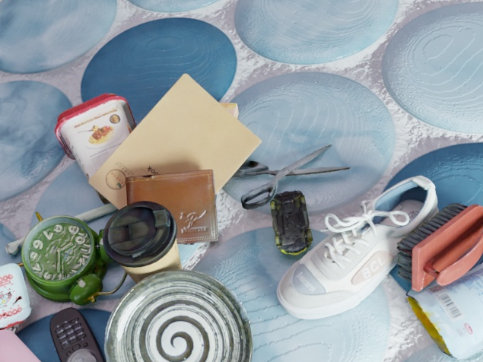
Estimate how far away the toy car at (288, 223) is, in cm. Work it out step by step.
Edges: (285, 191), (296, 256)
Real span across the view: about 8.7 cm
Apparent span = sqrt((296 - 285)^2 + (256 - 191)^2) = 66 px
Focal length: about 700 px
Depth = focal length * real span / apparent span = 700 * 8.7 / 66 = 92.3 cm
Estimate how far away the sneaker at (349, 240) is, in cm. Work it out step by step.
Edges: (417, 175), (307, 319)
Real span across the view: about 22.2 cm
Apparent span = sqrt((417 - 307)^2 + (319 - 175)^2) = 181 px
Depth = focal length * real span / apparent span = 700 * 22.2 / 181 = 85.9 cm
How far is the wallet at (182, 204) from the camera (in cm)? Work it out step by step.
Edges: (127, 204), (215, 204)
Real span across the view: about 12.0 cm
Apparent span = 215 - 127 = 88 px
Depth = focal length * real span / apparent span = 700 * 12.0 / 88 = 95.5 cm
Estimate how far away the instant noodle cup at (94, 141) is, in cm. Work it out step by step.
Edges: (122, 96), (67, 155)
Real span across the view: about 12.0 cm
Apparent span = sqrt((122 - 67)^2 + (155 - 96)^2) = 81 px
Depth = focal length * real span / apparent span = 700 * 12.0 / 81 = 103.7 cm
